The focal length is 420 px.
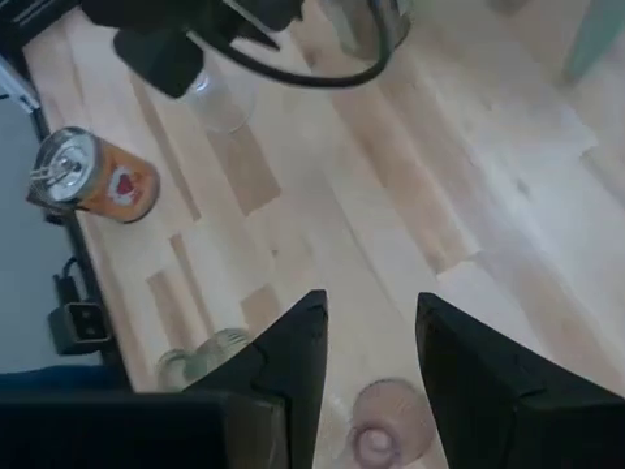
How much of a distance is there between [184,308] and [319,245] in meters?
0.155

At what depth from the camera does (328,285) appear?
0.392 metres

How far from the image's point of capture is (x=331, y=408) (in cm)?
36.8

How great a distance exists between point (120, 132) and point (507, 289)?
18.10 inches

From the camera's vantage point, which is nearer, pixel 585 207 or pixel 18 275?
pixel 585 207

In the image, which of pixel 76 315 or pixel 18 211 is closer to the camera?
pixel 76 315

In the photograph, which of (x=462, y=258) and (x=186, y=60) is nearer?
(x=186, y=60)

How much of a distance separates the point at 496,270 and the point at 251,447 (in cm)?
34.5

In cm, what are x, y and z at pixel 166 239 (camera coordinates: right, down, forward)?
(-15.7, 0.5, 46.1)

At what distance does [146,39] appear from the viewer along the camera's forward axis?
258 millimetres

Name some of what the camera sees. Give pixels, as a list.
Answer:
- pink glass holder (380, 420)

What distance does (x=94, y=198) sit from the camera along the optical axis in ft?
1.363

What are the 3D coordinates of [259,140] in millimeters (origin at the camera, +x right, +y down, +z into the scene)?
(-55, -100, 450)

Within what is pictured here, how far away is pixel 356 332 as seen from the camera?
374 mm

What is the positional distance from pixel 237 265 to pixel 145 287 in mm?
110

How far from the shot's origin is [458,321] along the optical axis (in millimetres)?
85

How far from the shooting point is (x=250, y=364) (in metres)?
0.068

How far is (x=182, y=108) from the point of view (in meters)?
0.493
